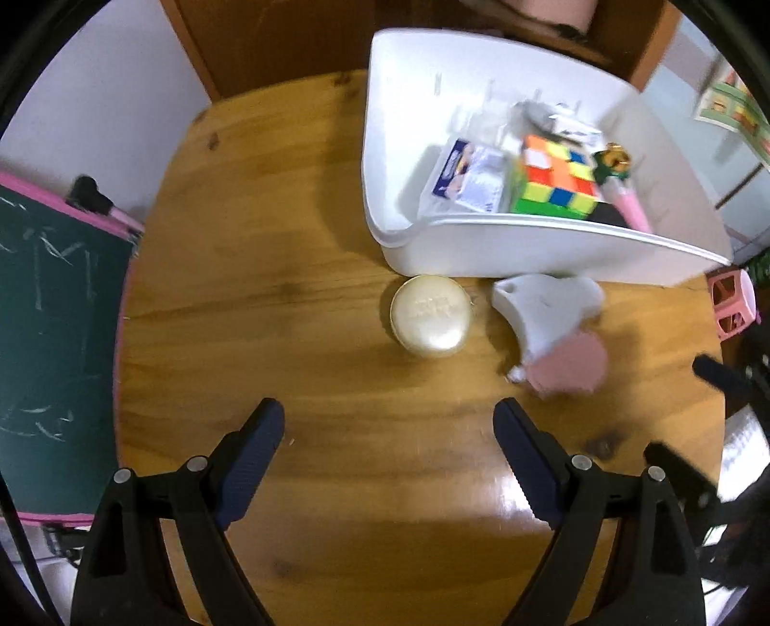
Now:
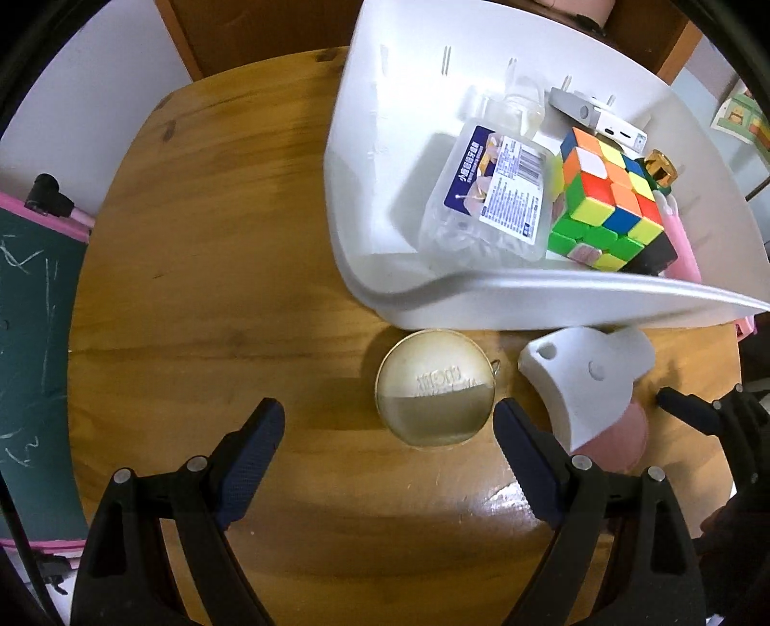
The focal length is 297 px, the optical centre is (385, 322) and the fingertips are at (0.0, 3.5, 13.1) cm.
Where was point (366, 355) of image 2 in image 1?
[383, 296]
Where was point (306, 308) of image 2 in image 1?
[339, 268]
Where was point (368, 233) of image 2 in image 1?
[383, 210]
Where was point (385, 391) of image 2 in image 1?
[396, 313]
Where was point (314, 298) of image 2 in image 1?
[345, 261]
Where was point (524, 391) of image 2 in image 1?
[496, 321]
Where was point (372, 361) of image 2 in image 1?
[387, 299]
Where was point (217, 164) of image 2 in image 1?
[259, 169]
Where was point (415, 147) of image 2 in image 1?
[414, 156]
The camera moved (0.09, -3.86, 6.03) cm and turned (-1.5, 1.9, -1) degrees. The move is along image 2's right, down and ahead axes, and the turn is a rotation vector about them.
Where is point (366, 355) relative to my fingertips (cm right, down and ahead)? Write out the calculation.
Same point in image 1: (383, 296)
Lens distortion: small
Corrected for the turn = (383, 296) rotated by (1.5, -1.9, 1) degrees = (374, 288)
Parallax in y = 288 - 355 = -67 px
Pixels from centre = 288 - 322 = -34 px
Depth = (focal length × move down - pixels from centre × move ahead) / parallax = (297 × (-3.86) - (-34) × 6.03) / (-67) = (-1146.42 - (-205.02)) / (-67) = -941.4 / (-67) = 14.1 cm
Right of the camera = (x - centre x) × depth / focal length = (366 - 385) × 14.1 / 297 = -0.9 cm
Down from the camera = (y - centre y) × depth / focal length = (355 - 322) × 14.1 / 297 = 1.6 cm
Offset = (right, down, depth) - fingertips = (-0.9, 1.6, 14.1) - (0.0, 3.5, 13.1) = (-0.9, -1.9, 1.0) cm
Between the fingers? no
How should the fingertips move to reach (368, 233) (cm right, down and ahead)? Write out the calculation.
Same point in image 1: (383, 210)
Lens distortion: too large to triangulate
Depth by eye ≈ 14.9 cm
Right of the camera = (x - centre x) × depth / focal length = (368 - 385) × 14.9 / 297 = -0.9 cm
Down from the camera = (y - centre y) × depth / focal length = (233 - 322) × 14.9 / 297 = -4.5 cm
Offset = (right, down, depth) - fingertips = (-0.9, -4.5, 14.9) - (0.0, 3.5, 13.1) = (-0.9, -8.0, 1.8) cm
Between the fingers? no
